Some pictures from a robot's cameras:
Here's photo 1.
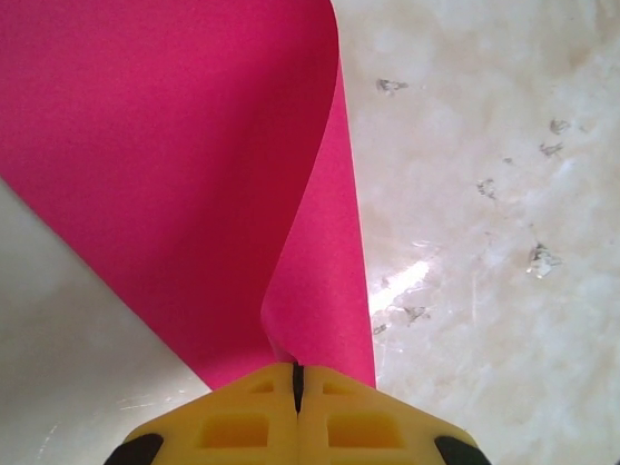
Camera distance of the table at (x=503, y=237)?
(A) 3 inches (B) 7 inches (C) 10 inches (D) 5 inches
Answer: (B) 7 inches
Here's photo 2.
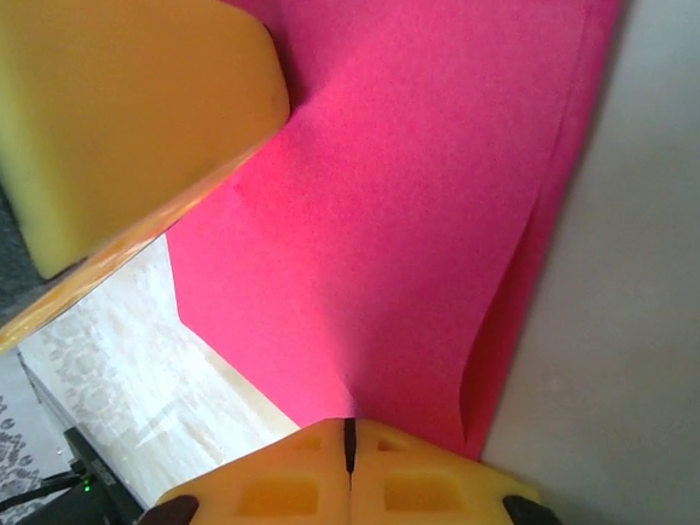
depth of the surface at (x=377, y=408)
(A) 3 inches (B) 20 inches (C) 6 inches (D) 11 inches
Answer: (A) 3 inches
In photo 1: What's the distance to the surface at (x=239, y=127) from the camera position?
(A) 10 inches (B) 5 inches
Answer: (B) 5 inches
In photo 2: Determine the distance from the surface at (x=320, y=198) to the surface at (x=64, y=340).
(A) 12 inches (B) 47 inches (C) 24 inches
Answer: (A) 12 inches
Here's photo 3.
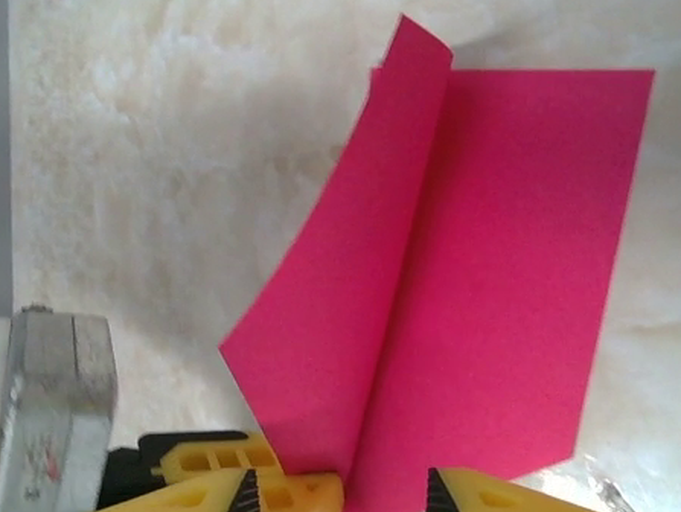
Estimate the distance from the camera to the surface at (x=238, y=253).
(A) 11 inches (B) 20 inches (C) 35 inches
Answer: (A) 11 inches
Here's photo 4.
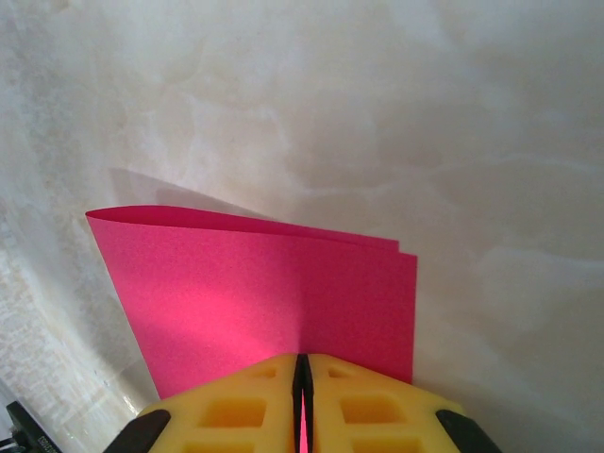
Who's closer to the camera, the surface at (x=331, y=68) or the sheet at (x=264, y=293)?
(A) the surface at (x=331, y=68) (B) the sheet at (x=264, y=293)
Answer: (A) the surface at (x=331, y=68)
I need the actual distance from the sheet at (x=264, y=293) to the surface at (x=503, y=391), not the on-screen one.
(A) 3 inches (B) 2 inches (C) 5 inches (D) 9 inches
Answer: (B) 2 inches
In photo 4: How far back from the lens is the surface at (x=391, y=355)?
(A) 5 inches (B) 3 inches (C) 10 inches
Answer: (B) 3 inches
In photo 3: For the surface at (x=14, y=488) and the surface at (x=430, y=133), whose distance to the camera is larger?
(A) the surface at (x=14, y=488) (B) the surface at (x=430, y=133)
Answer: (B) the surface at (x=430, y=133)
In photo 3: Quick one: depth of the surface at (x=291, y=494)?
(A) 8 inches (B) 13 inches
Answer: (A) 8 inches
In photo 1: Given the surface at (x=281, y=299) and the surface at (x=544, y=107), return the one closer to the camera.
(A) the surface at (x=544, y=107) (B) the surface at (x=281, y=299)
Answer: (B) the surface at (x=281, y=299)
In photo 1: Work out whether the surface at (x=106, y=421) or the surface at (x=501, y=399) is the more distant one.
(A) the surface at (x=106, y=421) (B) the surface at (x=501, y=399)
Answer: (B) the surface at (x=501, y=399)
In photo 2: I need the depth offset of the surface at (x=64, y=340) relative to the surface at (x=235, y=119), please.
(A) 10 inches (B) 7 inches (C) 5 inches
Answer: (A) 10 inches
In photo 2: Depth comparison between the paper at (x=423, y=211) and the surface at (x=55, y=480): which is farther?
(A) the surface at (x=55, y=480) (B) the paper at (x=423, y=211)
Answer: (A) the surface at (x=55, y=480)
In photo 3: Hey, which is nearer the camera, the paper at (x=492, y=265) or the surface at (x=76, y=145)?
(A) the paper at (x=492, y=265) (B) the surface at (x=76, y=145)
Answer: (A) the paper at (x=492, y=265)
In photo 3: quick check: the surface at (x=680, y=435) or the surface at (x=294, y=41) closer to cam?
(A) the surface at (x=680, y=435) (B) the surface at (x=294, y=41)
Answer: (A) the surface at (x=680, y=435)
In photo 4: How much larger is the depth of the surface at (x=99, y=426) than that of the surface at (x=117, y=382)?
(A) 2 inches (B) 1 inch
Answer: (A) 2 inches
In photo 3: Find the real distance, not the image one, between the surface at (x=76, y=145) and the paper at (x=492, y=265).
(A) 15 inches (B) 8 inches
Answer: (A) 15 inches
